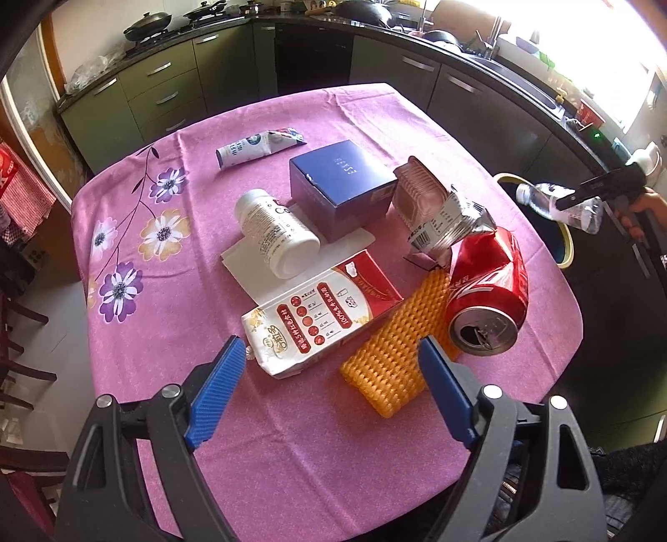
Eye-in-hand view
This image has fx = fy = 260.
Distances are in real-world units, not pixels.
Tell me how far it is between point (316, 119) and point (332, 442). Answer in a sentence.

That's roughly 16.9 inches.

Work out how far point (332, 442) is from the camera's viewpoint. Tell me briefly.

Estimated at 6.8 inches.

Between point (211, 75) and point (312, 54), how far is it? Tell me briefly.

Around 28.5 inches.

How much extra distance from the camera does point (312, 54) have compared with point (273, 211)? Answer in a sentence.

That's about 27.6 inches.

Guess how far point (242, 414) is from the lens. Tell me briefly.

Looks like 7.0 inches.

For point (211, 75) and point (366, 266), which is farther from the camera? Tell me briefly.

Looks like point (211, 75).

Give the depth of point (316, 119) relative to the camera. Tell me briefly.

Depth: 14.2 inches.

